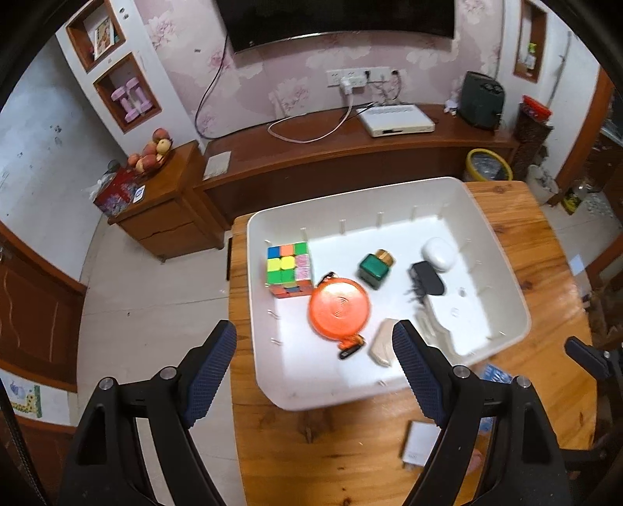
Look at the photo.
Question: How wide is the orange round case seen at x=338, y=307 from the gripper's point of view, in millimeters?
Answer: 76 mm

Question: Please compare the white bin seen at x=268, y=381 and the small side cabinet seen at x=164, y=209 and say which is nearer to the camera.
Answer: the white bin

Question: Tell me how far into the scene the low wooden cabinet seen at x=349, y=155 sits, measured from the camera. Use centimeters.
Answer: 94.0 cm

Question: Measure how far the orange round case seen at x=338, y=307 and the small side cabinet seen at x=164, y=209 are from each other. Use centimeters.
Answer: 96.2 cm

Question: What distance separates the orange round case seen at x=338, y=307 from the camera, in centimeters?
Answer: 27.5 cm

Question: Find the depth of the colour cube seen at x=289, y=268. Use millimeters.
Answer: 292 mm

